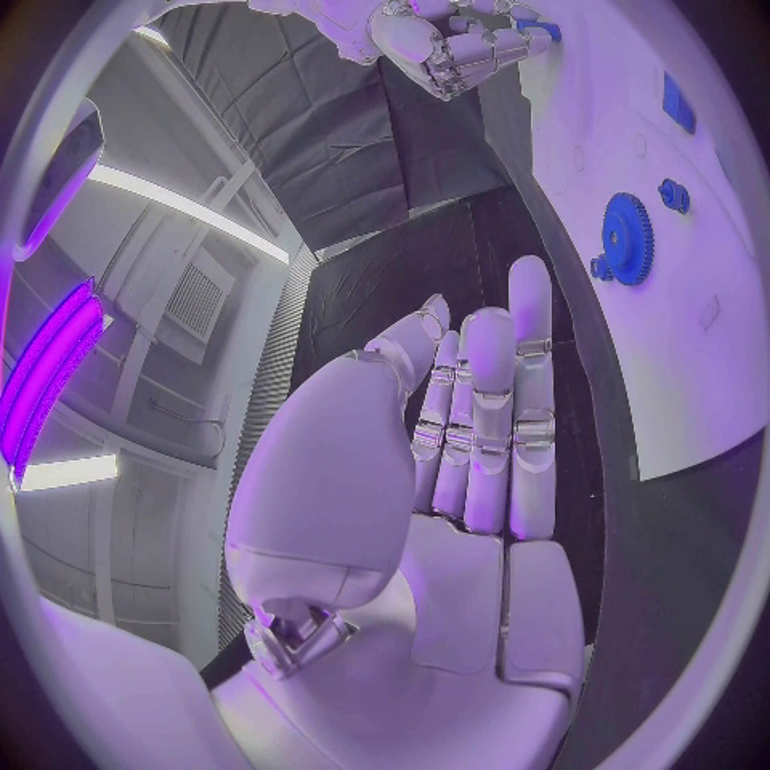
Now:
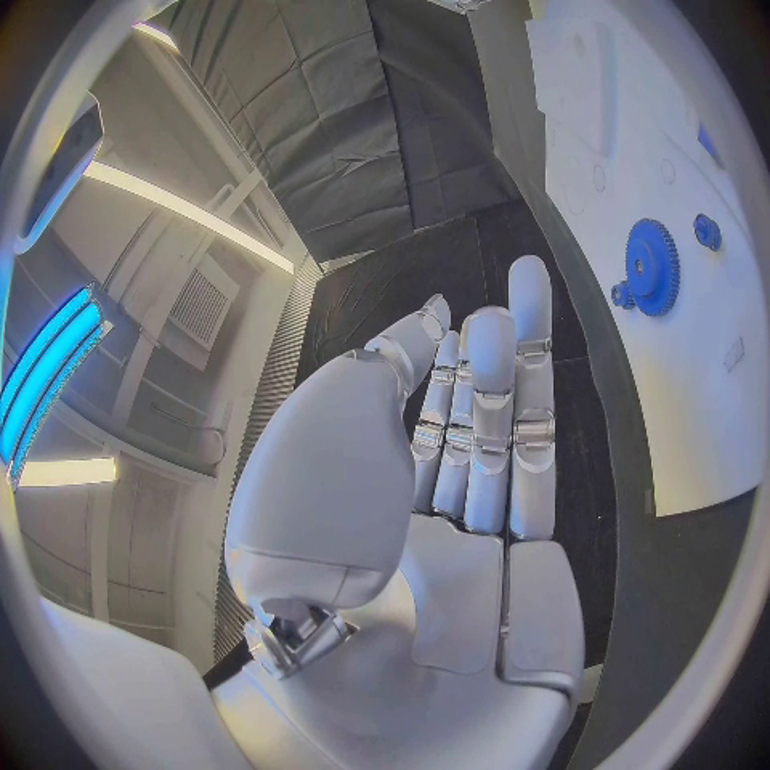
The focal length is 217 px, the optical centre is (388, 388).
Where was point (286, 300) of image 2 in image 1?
[281, 290]
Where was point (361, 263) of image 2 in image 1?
[356, 250]
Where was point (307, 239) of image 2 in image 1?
[301, 228]
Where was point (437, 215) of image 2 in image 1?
[430, 201]
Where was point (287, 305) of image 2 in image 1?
[283, 295]
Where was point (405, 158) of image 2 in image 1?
[398, 141]
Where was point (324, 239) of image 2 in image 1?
[319, 227]
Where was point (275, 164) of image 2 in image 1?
[268, 154]
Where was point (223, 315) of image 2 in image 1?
[219, 307]
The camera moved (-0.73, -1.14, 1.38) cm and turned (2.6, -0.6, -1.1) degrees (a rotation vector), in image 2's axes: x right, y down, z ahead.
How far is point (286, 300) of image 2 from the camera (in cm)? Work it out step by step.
In image 1: (281, 290)
Lens distortion: too large to triangulate
Estimated depth: about 164.2 cm
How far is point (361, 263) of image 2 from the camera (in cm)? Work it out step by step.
In image 1: (356, 250)
Lens distortion: too large to triangulate
Estimated depth: about 126.0 cm
